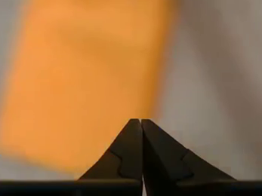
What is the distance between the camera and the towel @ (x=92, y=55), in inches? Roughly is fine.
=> 9 inches.
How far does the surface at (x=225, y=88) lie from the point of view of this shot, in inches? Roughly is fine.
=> 8 inches.
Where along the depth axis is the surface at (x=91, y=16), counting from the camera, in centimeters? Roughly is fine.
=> 23 centimeters.
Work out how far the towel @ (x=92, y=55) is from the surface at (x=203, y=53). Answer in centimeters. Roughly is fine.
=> 10 centimeters.
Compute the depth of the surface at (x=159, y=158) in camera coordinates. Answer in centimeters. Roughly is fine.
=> 7 centimeters.
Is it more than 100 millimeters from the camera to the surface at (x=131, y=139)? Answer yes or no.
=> No.
